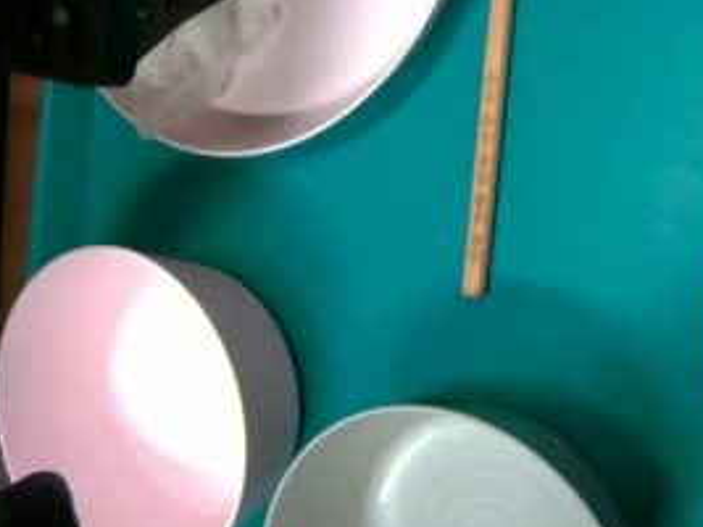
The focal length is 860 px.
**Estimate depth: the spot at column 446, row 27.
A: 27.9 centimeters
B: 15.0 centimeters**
A

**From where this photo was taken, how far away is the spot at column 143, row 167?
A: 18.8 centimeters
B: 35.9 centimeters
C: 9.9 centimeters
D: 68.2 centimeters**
B

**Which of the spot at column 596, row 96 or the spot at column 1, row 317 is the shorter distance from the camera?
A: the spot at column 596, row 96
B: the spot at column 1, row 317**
A

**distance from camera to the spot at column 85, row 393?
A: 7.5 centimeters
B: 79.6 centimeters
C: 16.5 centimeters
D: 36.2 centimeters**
D

